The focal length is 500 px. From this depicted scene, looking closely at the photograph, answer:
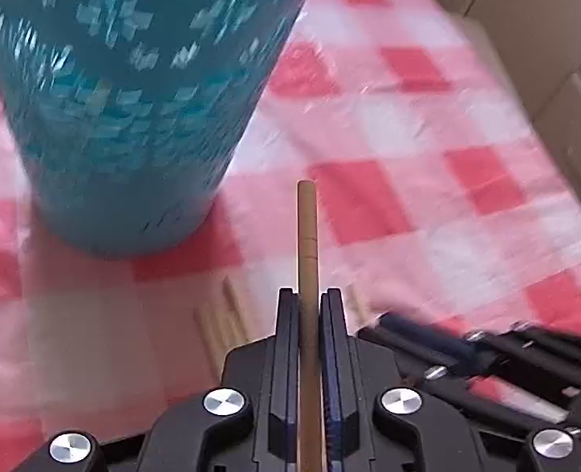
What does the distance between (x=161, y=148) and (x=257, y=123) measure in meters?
0.147

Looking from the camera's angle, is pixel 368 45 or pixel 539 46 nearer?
pixel 368 45

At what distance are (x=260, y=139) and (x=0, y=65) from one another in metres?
0.177

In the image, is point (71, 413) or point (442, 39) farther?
point (442, 39)

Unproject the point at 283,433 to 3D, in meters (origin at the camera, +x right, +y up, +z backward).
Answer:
(-0.001, -0.033, -0.079)

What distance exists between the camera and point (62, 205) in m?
0.196

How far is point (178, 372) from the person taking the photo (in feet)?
0.681

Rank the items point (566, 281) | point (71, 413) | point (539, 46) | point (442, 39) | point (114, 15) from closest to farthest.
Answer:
point (114, 15) < point (71, 413) < point (566, 281) < point (442, 39) < point (539, 46)

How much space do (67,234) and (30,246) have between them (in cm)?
2.0

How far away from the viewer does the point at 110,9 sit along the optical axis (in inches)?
4.17

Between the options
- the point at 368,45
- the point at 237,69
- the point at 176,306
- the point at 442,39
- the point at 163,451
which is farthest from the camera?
the point at 442,39

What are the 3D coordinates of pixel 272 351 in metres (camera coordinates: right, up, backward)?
(-0.004, -0.024, -0.101)

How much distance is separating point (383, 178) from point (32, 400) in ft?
0.770

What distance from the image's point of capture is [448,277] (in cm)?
27.8

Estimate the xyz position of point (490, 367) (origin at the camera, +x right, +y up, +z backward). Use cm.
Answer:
(8.8, -6.0, -20.3)

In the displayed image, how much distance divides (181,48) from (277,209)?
0.153 meters

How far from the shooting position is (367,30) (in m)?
0.392

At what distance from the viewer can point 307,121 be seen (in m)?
0.314

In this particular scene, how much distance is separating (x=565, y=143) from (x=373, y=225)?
2.463 ft

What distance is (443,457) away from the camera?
6.5cm

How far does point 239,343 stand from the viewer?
0.224 m

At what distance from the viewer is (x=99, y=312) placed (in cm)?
21.0

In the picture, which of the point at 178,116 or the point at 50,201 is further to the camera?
the point at 50,201
